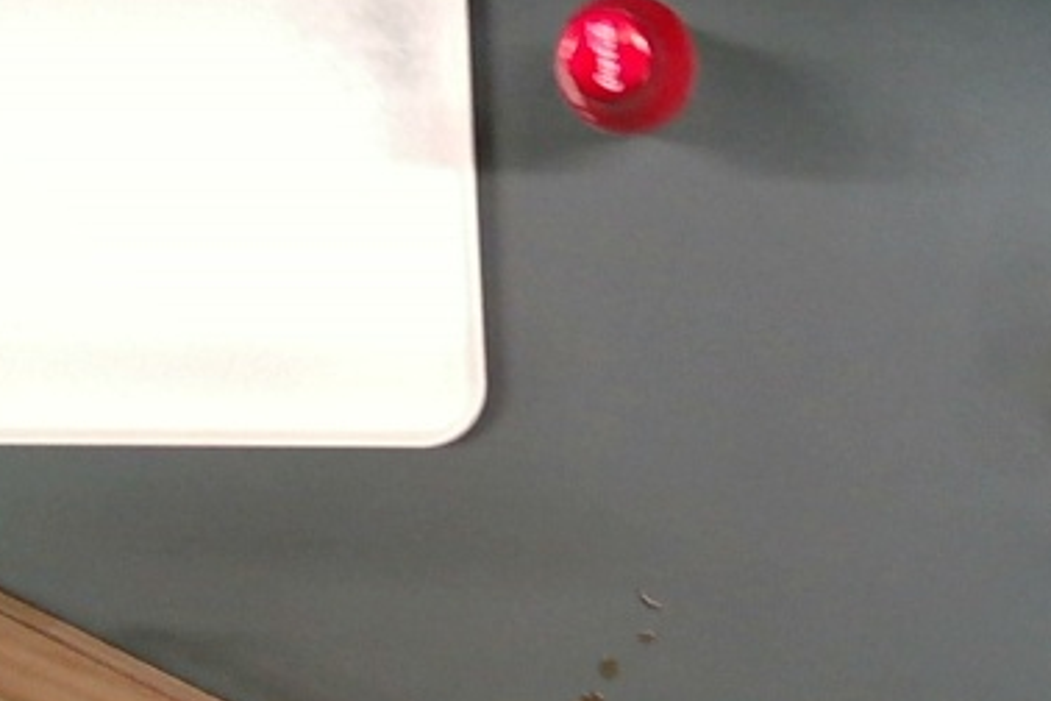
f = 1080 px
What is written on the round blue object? It's red, not blue; the white lettering looks like Coca-Cola.
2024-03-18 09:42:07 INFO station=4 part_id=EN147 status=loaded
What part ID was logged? The logged part ID is EN147.
gripper aperture needed for the red round cap @ (621, 62), in mm? Roughly is fine. Approx. 53 millimetres
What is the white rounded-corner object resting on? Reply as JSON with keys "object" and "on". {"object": "white rounded-corner object", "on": "grey surface"}
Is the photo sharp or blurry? Somewhat blurry
